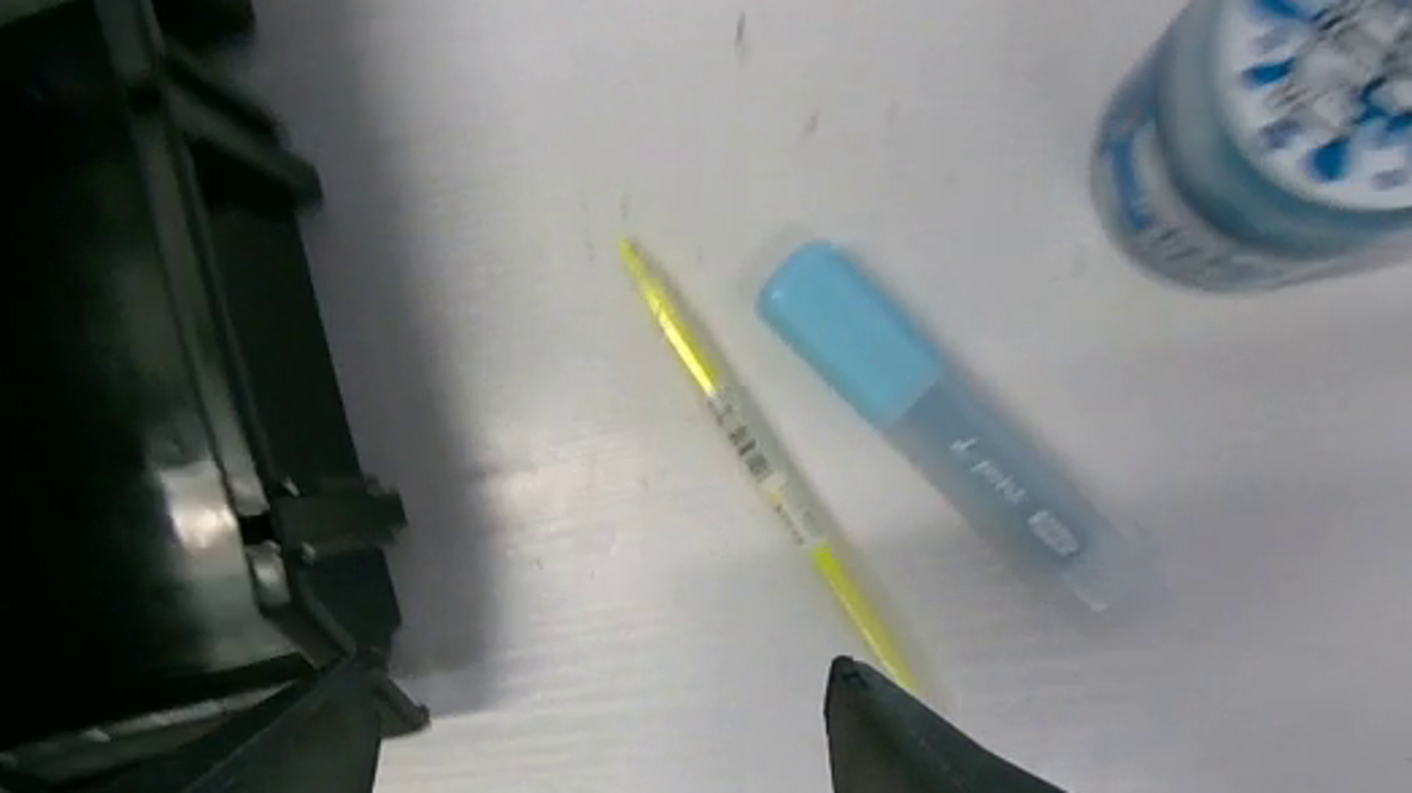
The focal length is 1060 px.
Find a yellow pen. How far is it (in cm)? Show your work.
Pixel: (743, 424)
Endpoints: (622, 243), (920, 693)
Span in the image = √((920 - 622)² + (693 - 243)²) = 540 px
True span ≈ 13.8 cm
Depth = focal length · true span / span in the image = 1060 · 13.8 / 540 = 27.1 cm
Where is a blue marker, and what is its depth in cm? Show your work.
Pixel: (840, 322)
Endpoints: (782, 264), (1117, 598)
Span in the image = √((1117 - 782)² + (598 - 264)²) = 473 px
True span ≈ 11.5 cm
Depth = focal length · true span / span in the image = 1060 · 11.5 / 473 = 25.8 cm
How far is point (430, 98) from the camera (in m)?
0.28
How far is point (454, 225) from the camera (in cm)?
28.1
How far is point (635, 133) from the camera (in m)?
0.27
